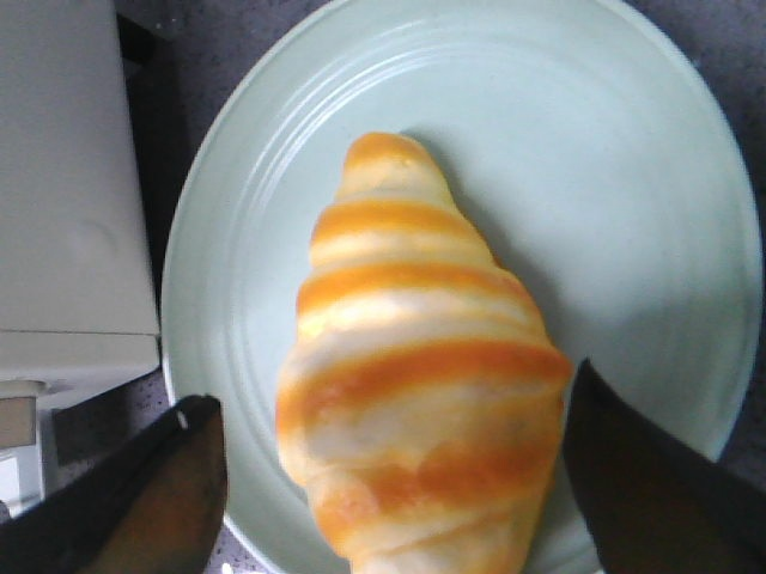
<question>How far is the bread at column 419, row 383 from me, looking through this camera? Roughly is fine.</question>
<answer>~5 inches</answer>
